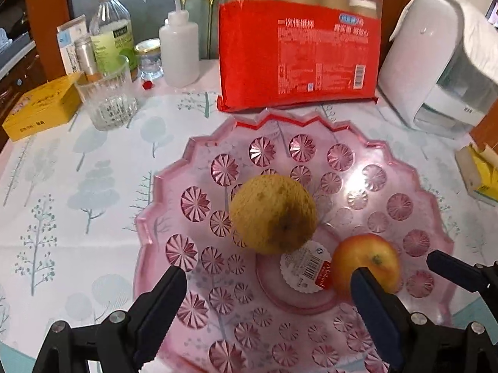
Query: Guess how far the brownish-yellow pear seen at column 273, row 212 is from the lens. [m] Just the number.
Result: 0.164
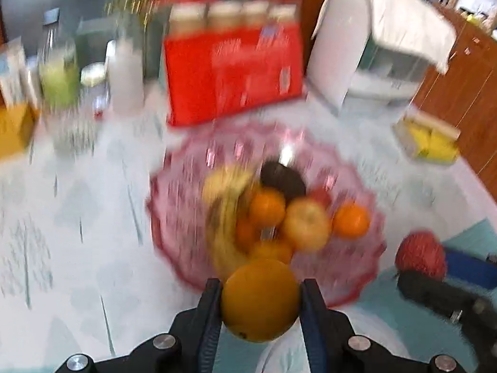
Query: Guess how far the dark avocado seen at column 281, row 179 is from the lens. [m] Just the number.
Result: 0.337
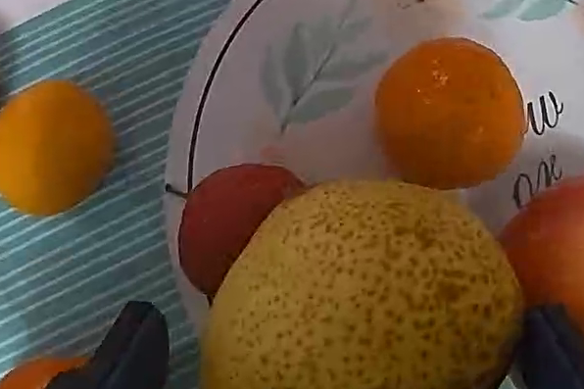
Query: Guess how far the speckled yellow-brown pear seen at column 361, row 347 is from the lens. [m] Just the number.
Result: 0.091
